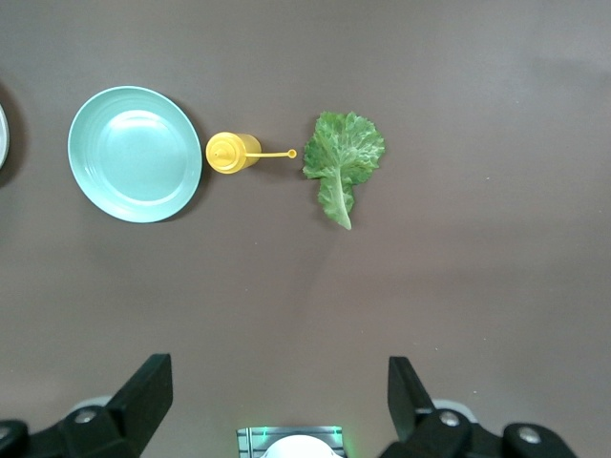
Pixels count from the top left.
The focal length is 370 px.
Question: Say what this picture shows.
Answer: It shows a view from above of a plate, a yellow container and a lettuce-like leaf on a plain surface, with black robot parts at the bottom.

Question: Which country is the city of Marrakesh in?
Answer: Marrakesh is in Morocco.

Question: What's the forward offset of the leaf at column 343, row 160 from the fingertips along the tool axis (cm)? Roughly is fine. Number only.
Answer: 40

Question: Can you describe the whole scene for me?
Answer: A turquoise plate, a small yellow container with a thin spout or handle, and a green leaf sit in a row on a plain grey-brown surface. Part of another pale round object shows at the left edge. Black mechanical parts reach in from the bottom corners, with a pale device between them.

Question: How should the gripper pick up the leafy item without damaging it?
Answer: Close gently on the thick pale stem, using light force so the soft leaf doesn't tear.

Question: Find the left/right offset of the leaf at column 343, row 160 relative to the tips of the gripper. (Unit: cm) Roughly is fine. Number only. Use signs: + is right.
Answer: 7

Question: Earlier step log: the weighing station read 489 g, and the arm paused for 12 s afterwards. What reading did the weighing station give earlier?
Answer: The weighing station read 489 g.

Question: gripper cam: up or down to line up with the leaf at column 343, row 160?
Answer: up

